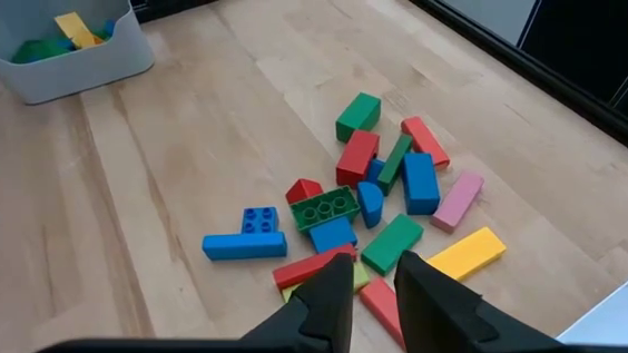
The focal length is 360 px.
Explaining to a person looking back at the camera: is the green block near (400,235) on their left or right relative to the small red toy block near (305,188)?

left

If a divider were set up midway between the green block near (400,235) and the small red toy block near (305,188), which compartment would the small red toy block near (305,188) end up in, from the camera's view: right or left?

left

